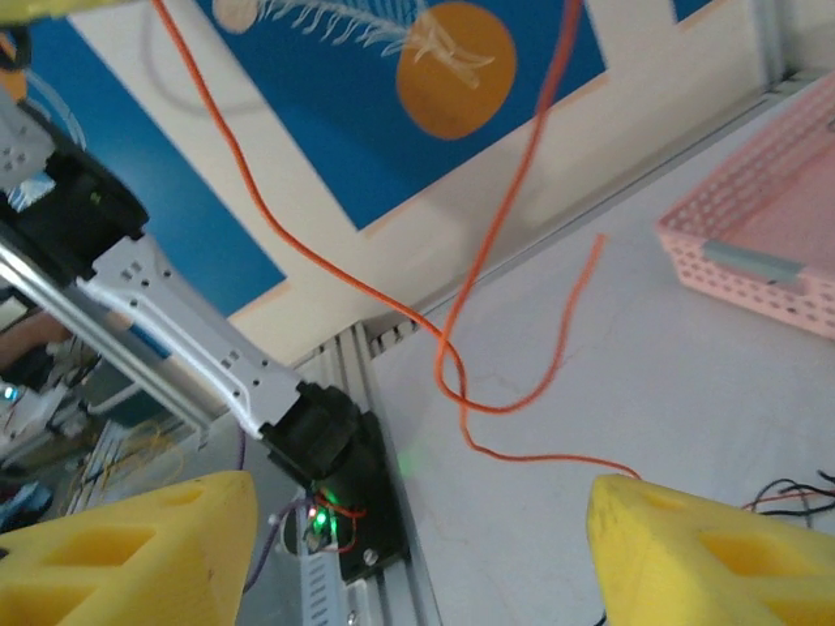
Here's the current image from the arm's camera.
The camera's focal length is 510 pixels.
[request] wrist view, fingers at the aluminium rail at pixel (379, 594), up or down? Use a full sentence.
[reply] Aiming the end effector at the aluminium rail at pixel (379, 594) requires, in the camera image, a move down.
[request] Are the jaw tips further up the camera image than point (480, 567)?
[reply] Yes.
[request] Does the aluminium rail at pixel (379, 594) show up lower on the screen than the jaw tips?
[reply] Yes.
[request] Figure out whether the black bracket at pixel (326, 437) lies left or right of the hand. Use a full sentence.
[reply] Relative to the gripper, the black bracket at pixel (326, 437) is on the left.
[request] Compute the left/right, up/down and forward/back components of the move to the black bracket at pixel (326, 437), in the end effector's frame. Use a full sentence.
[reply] The hand-frame displacement from the fingertips to the black bracket at pixel (326, 437) is 83 mm left, 234 mm down and 290 mm forward.
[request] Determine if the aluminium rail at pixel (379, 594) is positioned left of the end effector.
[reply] Yes.
